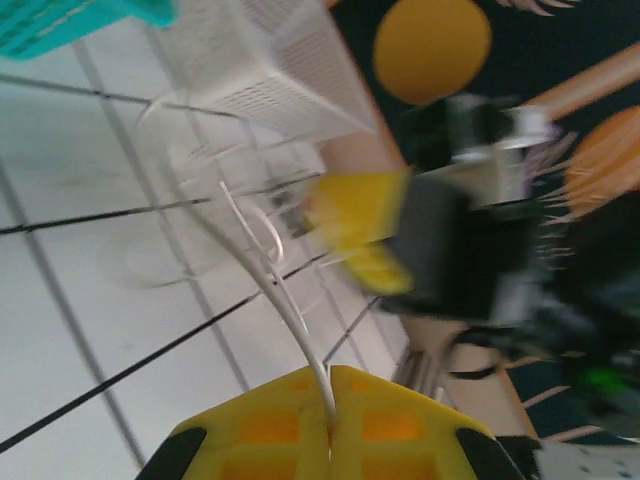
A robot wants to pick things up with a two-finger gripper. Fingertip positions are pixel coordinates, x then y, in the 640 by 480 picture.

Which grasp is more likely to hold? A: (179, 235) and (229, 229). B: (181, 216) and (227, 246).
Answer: B

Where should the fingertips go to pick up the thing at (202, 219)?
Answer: [[201, 247], [206, 212]]

